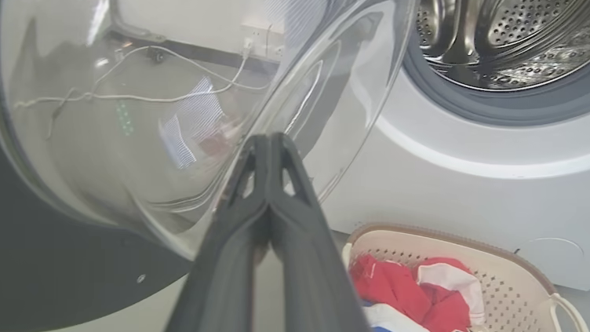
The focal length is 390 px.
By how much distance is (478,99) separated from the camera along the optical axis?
1.796ft

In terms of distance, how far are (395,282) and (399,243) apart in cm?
6.8

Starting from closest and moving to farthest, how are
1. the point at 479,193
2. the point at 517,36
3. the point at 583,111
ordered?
the point at 583,111
the point at 479,193
the point at 517,36

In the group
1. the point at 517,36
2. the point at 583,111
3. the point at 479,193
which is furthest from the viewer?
the point at 517,36

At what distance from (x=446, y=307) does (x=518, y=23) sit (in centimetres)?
62.2

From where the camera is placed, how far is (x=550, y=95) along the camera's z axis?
0.528 meters

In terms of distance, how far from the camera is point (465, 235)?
677 millimetres

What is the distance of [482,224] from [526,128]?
18.5 cm

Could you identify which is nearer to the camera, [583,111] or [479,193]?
[583,111]

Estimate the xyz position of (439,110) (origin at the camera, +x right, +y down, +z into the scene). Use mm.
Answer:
(207, -80, 555)

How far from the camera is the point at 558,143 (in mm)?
550

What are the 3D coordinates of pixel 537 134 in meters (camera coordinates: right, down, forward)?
(0.342, -0.044, 0.548)

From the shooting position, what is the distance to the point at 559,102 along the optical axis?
0.518m

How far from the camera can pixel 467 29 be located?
0.837m

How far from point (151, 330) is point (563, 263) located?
680 mm

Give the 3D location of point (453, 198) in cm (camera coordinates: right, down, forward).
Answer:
(25.2, 5.0, 63.0)

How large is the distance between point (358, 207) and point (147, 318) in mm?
379

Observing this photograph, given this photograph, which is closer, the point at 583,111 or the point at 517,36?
the point at 583,111

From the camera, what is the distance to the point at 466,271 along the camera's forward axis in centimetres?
61.3

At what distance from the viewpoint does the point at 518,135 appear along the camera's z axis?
0.553 meters

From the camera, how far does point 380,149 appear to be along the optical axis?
1.958 feet

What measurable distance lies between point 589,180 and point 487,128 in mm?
164
